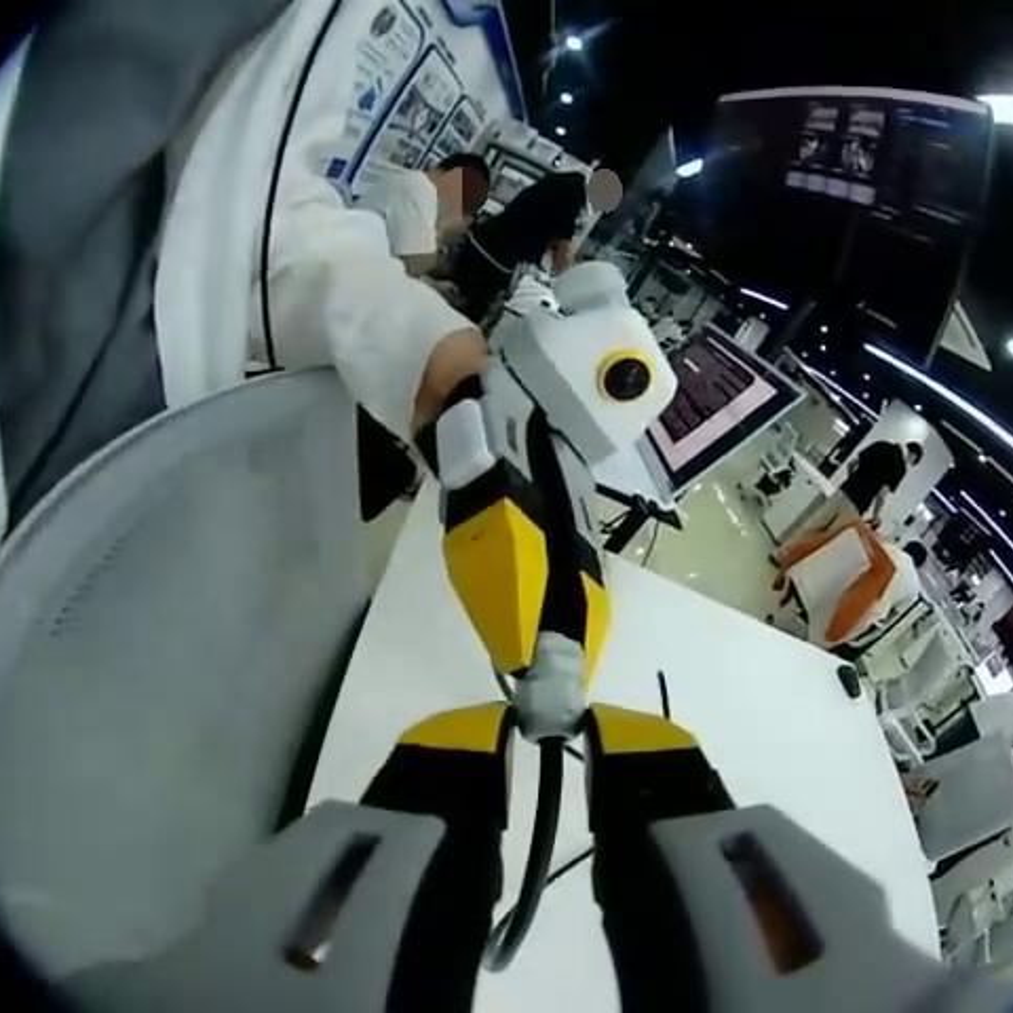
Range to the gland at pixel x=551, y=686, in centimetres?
11.4
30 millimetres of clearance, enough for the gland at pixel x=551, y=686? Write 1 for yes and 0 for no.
1
